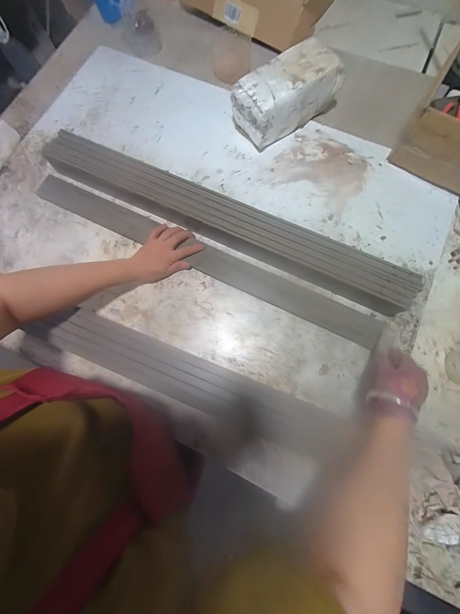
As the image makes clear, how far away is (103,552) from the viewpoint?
14.7 centimetres

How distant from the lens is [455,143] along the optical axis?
0.445 metres

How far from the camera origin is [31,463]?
172 millimetres

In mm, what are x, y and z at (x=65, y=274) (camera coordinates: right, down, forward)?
(-270, -53, 352)

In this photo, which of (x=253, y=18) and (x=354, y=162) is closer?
(x=354, y=162)

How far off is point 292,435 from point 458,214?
25.97 inches

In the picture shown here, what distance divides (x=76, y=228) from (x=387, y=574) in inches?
30.11

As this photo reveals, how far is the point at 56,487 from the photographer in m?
0.166

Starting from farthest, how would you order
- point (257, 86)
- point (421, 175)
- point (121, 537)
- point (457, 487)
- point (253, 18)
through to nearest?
point (253, 18) > point (421, 175) > point (257, 86) > point (457, 487) > point (121, 537)

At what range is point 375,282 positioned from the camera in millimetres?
410

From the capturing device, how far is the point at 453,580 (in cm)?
37.6

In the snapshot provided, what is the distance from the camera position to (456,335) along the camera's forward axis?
1.528 feet

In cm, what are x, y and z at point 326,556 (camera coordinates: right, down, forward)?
(10.0, 25.9, 22.0)

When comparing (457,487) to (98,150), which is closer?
(457,487)

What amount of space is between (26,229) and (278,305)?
640 millimetres

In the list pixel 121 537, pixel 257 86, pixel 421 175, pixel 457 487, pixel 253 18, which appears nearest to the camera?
pixel 121 537

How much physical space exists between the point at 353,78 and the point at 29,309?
0.922m

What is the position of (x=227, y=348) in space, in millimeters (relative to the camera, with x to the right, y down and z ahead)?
(-5, 87, 443)

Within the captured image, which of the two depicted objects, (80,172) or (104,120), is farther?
(104,120)

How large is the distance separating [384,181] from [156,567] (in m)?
0.759

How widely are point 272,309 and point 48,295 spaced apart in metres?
0.401

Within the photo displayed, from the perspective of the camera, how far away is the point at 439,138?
1.487 feet

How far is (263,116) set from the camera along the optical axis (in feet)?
1.533
